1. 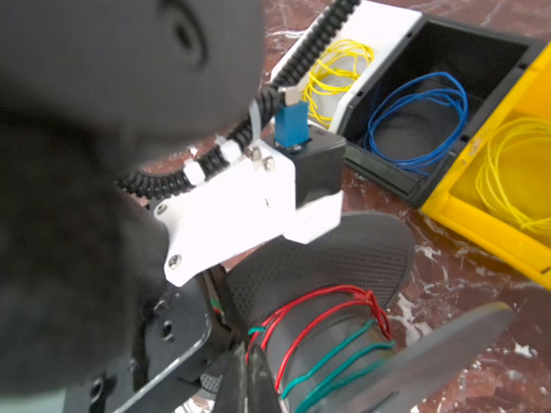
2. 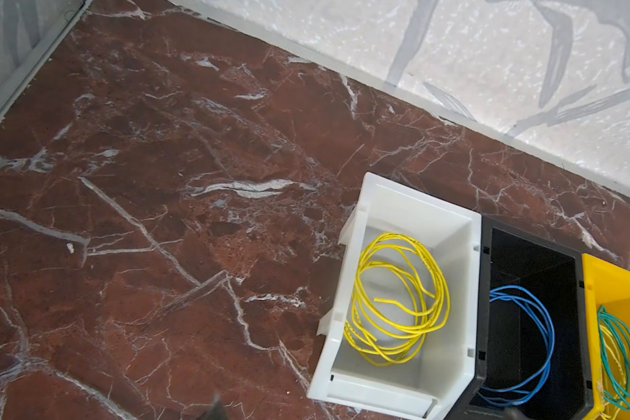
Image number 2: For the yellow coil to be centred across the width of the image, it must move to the left.
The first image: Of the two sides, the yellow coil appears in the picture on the right.
